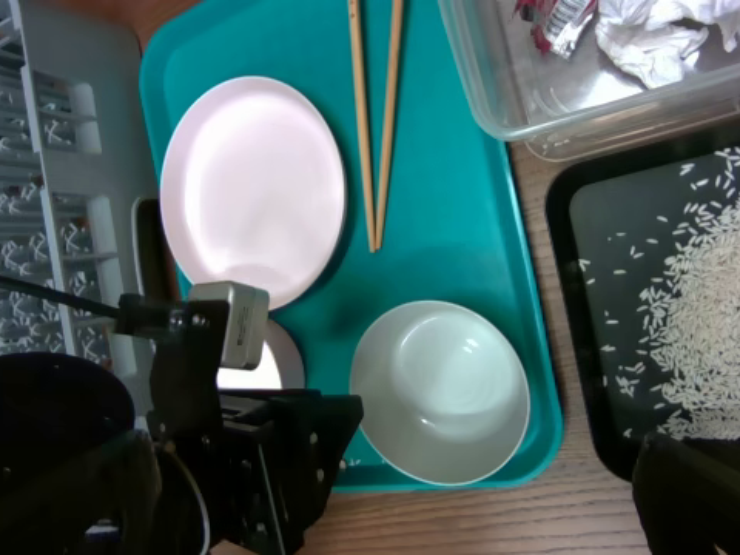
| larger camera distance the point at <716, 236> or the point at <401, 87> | The point at <401, 87>. |
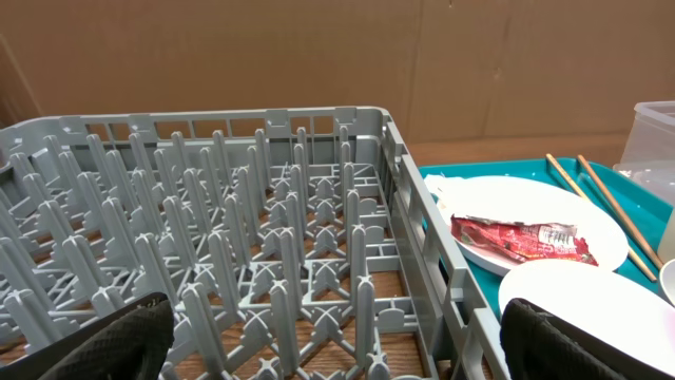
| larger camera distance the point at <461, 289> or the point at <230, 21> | The point at <230, 21>. |
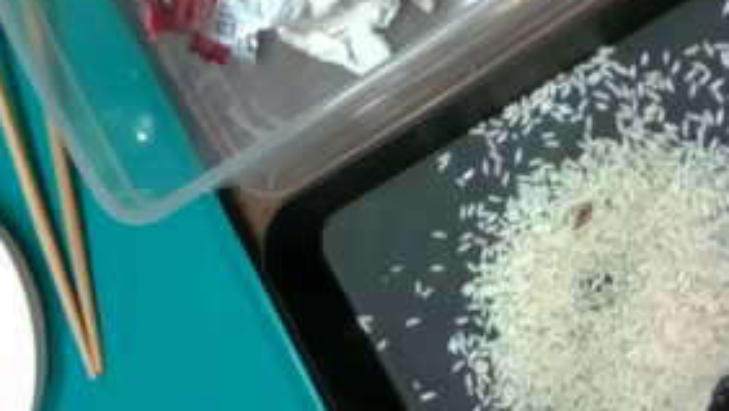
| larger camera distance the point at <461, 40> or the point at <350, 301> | The point at <350, 301>. |
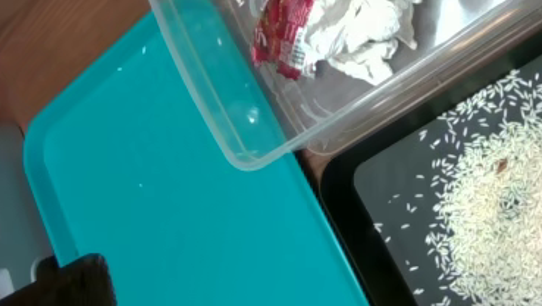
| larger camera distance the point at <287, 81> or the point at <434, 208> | The point at <287, 81>. |
